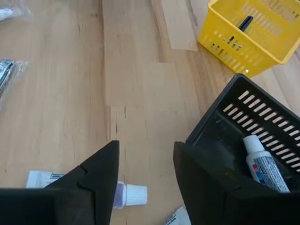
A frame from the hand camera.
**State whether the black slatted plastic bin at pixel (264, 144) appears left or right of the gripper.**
right

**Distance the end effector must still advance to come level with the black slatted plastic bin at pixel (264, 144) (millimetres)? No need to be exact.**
109 mm

